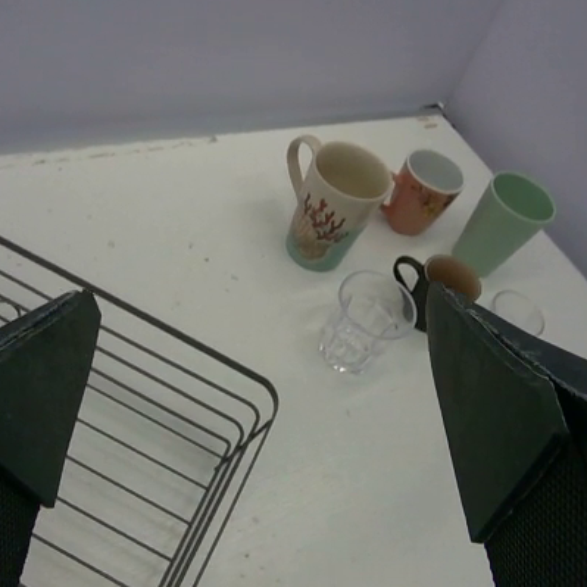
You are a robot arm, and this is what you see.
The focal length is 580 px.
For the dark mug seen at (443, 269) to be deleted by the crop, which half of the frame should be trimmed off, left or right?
right
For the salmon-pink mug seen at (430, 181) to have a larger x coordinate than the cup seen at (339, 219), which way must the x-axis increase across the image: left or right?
right
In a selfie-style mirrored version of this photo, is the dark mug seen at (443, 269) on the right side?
no
